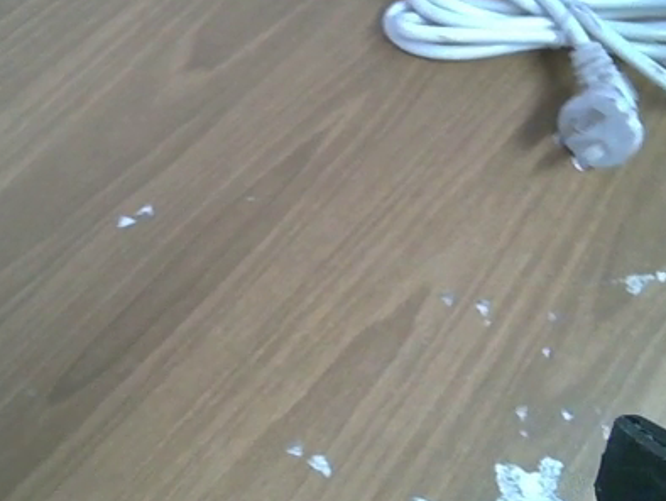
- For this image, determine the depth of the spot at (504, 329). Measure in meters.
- 0.276 m
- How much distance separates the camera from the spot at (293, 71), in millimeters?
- 311 mm
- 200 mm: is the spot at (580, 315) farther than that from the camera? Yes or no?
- Yes
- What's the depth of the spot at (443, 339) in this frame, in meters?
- 0.270 m
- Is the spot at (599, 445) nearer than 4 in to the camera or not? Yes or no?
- No
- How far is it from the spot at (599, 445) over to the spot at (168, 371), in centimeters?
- 16.7 cm
